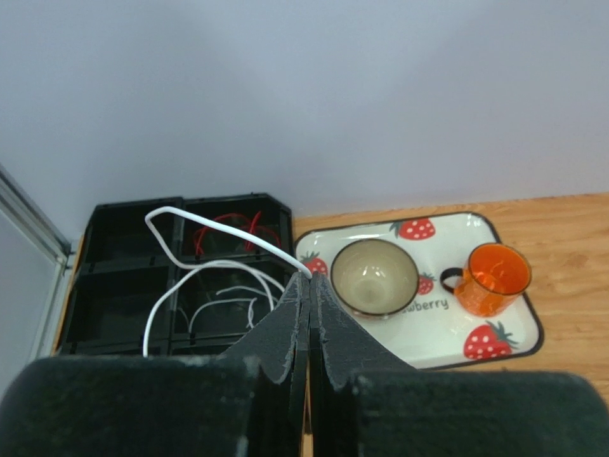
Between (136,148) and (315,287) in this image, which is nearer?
(315,287)

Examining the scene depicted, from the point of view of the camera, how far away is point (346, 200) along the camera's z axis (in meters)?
0.728

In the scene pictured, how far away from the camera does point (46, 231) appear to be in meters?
0.694

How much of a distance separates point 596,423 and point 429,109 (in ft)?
1.971

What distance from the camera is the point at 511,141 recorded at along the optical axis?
645 mm

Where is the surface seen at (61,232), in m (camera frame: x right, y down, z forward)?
(-0.424, 0.007, 0.723)

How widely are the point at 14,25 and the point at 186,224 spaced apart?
0.327m

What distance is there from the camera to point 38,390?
0.032 metres

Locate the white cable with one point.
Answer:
(158,210)

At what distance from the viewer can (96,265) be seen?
60.6 centimetres

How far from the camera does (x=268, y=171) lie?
2.137ft

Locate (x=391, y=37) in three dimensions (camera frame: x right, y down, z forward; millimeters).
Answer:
(103, -227, 488)

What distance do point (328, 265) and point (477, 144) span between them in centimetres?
30.8

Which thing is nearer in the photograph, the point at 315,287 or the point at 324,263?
the point at 315,287

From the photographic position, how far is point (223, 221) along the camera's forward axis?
71.3 centimetres

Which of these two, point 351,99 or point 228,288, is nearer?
point 351,99

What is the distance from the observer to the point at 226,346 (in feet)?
1.772

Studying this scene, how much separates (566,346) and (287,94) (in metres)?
0.551
